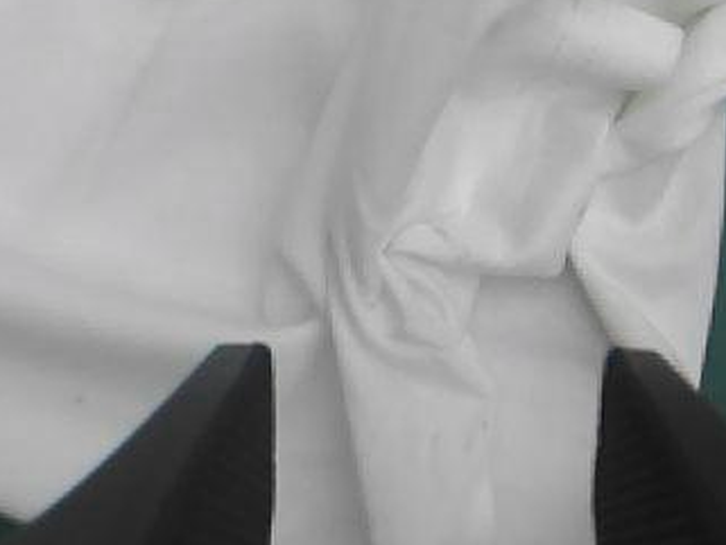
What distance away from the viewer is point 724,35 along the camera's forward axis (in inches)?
7.90

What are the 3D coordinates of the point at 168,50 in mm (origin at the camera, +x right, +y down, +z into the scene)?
(-40, -45, 228)

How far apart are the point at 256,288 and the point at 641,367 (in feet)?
0.427

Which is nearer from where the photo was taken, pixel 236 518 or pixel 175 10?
pixel 236 518

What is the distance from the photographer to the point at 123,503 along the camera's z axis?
90 millimetres

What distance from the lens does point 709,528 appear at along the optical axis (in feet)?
0.282

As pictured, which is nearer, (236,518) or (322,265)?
(236,518)

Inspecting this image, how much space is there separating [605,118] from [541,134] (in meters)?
0.012

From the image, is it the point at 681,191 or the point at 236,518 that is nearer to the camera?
the point at 236,518

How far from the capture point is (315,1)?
0.220 m

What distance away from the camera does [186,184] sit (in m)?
0.232

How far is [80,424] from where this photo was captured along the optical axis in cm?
24.3

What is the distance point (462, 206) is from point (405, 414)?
0.043 metres

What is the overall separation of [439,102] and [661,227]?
0.051 metres

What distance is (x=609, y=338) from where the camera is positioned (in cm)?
22.4

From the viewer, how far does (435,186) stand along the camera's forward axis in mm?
213

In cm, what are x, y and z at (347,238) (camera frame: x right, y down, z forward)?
(-0.3, -0.7, 21.9)

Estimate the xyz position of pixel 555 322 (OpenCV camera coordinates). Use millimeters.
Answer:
(38, 10, 225)

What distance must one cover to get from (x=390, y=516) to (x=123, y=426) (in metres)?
0.059

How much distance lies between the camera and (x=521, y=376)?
227 mm
